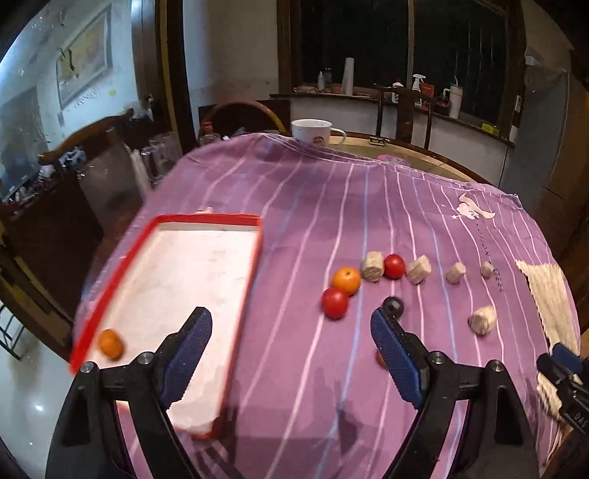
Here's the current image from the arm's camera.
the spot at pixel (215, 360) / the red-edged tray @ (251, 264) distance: 12.1 centimetres
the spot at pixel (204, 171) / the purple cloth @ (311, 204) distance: 24.8 centimetres
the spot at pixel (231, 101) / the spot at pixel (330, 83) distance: 77.1 centimetres
